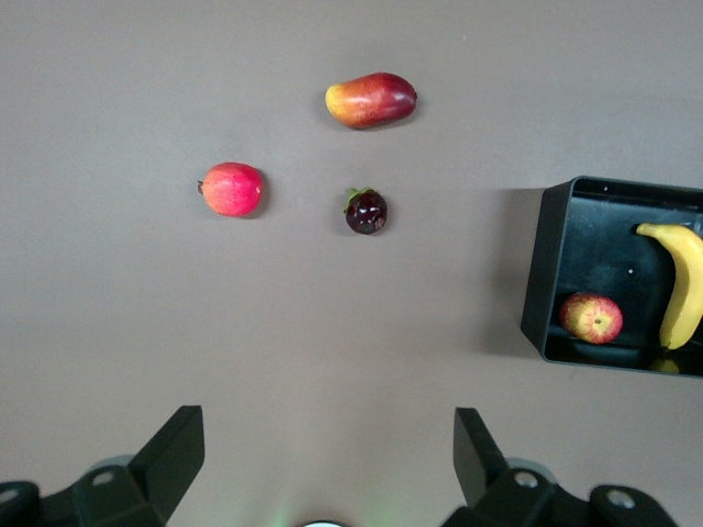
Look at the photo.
how far away is pixel (151, 130) from the camera in this shot
Options: 0.619 m | 1.154 m
Answer:
0.619 m
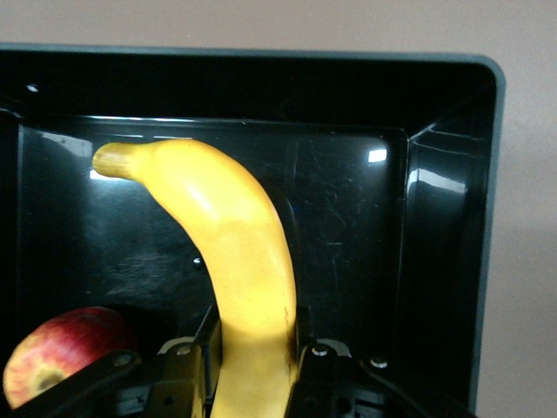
how far away is pixel (398, 304) from the camera in this shot
Options: 0.244 m | 0.831 m | 0.132 m | 0.450 m
Answer:
0.244 m
